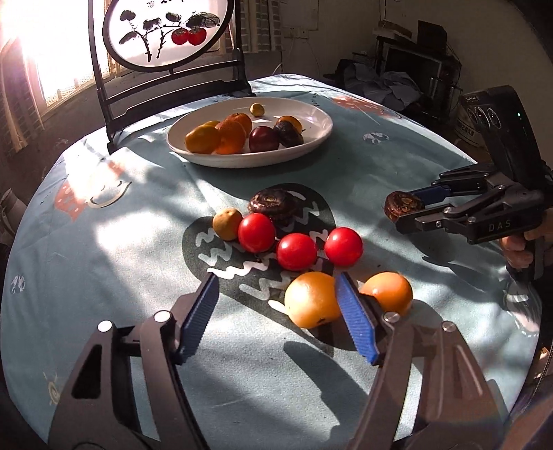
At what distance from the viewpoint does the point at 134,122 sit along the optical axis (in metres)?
0.373

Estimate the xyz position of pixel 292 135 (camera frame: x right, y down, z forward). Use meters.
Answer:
(0.020, -0.103, 0.246)

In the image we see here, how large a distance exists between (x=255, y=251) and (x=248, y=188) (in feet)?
0.289

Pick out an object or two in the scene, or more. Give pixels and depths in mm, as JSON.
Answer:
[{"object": "white oval plate", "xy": [321, 118], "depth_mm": 318}, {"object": "orange", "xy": [313, 299], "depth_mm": 119}, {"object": "small yellow fruit", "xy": [227, 224], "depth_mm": 173}, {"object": "black stand", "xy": [172, 98], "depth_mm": 397}]

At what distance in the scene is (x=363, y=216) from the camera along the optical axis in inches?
7.96

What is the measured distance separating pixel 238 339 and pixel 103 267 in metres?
0.152

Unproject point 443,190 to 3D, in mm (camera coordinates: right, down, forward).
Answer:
(168, -29, 163)

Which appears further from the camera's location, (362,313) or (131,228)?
(131,228)

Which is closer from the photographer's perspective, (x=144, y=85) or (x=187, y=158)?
(x=187, y=158)

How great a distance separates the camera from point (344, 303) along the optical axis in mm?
97

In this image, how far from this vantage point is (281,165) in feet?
0.857

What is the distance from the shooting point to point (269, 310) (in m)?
0.143

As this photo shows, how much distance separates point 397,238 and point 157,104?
52.8 centimetres

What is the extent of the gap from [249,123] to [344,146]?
0.146 metres

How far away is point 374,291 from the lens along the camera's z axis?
118mm

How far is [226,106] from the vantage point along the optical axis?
1.215 feet

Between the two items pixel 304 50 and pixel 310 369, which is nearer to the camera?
pixel 310 369

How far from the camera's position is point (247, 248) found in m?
0.166
